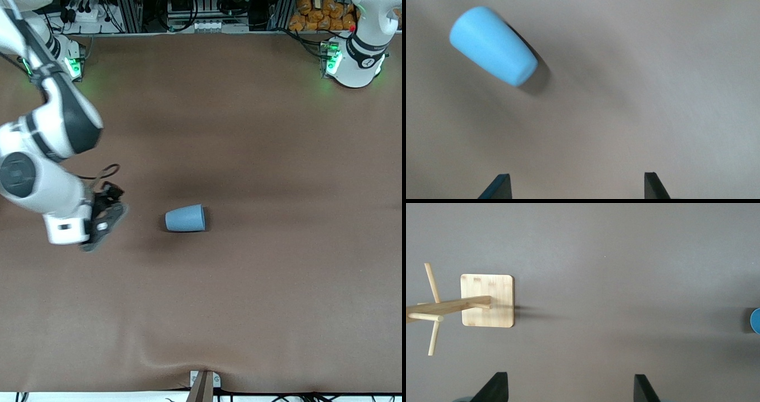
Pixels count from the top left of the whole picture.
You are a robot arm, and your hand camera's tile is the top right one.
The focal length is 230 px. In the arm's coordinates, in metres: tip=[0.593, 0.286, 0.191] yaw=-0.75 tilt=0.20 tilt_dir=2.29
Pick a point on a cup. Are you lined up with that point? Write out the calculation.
Cup: pixel (493, 53)
Where the gripper would land: (608, 121)
Error right in the picture ~ -0.144 m
Error up in the picture ~ 0.102 m
Picture right, in the arm's axes = (cos(yaw), sin(yaw)) = (cos(-0.75), sin(-0.75)) = (0.732, -0.682)
Picture up, in the arm's axes = (-sin(yaw), cos(yaw)) = (0.682, 0.732)
Move = error right * picture right + error up * picture up = -0.144 * (0.732, -0.682) + 0.102 * (0.682, 0.732) = (-0.036, 0.173) m
Goal = tip + move = (0.593, 0.286) + (-0.036, 0.173) = (0.557, 0.459) m
Distance to move = sqrt((-0.036)**2 + 0.173**2) = 0.177 m
Lined up (within 0.02 m)? 0.177 >= 0.02, so no
